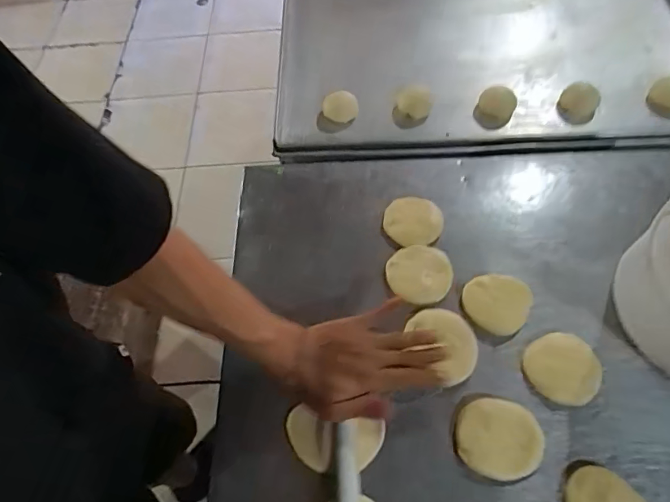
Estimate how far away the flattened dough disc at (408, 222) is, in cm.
58.6
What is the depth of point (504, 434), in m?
0.441
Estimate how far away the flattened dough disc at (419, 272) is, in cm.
54.0
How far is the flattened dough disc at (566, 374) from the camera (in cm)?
48.5
